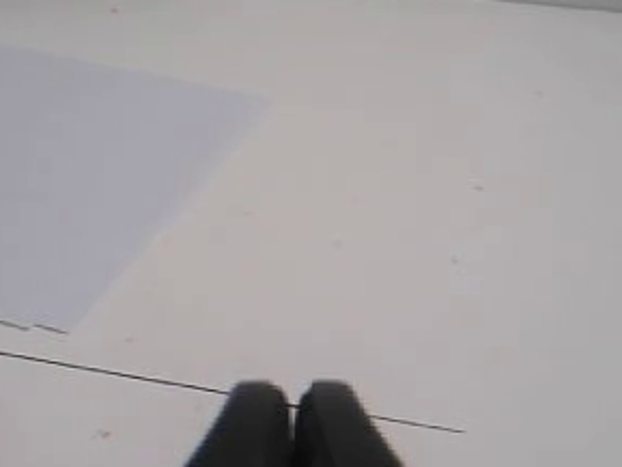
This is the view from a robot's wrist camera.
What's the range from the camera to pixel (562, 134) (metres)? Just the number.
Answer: 0.549
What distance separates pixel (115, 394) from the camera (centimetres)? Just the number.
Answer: 37.7
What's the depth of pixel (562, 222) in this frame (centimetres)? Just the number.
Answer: 48.1
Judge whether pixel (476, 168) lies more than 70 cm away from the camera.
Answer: No
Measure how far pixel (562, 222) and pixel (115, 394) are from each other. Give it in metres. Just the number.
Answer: 0.220
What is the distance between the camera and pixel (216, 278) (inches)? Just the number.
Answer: 17.2
